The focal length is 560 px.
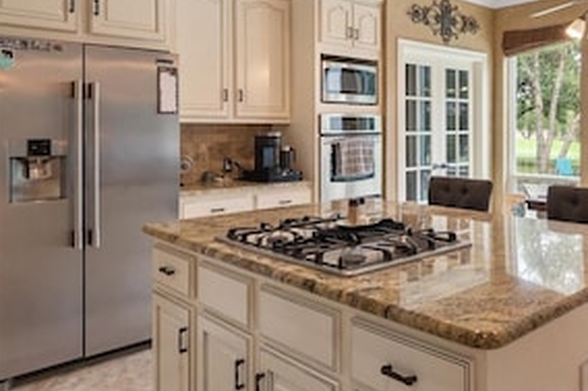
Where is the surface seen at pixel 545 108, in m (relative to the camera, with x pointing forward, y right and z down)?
(5.25, 2.56, -0.88)

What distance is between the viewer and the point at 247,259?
1.77 m

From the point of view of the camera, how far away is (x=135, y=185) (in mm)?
3459

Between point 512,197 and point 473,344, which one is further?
point 512,197

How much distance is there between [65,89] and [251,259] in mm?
1932

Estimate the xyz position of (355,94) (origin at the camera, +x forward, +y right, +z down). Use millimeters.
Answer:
(4531, 522, -843)

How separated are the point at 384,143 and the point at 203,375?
10.1 feet

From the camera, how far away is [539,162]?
537 centimetres

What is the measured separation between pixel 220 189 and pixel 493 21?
349cm

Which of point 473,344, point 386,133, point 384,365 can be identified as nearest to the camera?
point 473,344

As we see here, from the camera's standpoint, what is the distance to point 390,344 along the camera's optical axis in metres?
1.32

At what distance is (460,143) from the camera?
5.54 meters

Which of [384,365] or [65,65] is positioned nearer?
[384,365]

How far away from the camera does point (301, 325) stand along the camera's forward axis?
5.31ft

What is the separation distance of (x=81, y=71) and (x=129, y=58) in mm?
267

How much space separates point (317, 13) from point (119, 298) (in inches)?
94.4

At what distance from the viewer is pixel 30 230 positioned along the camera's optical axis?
3175mm

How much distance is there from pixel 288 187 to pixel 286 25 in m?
1.32

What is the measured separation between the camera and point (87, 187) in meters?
3.29

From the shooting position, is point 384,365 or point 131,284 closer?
point 384,365

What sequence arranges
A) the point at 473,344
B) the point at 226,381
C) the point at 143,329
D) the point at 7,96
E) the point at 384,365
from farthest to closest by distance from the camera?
the point at 143,329 → the point at 7,96 → the point at 226,381 → the point at 384,365 → the point at 473,344

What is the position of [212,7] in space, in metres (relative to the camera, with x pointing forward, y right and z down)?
(4.11, -0.56, -1.37)

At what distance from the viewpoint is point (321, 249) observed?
1.77 metres
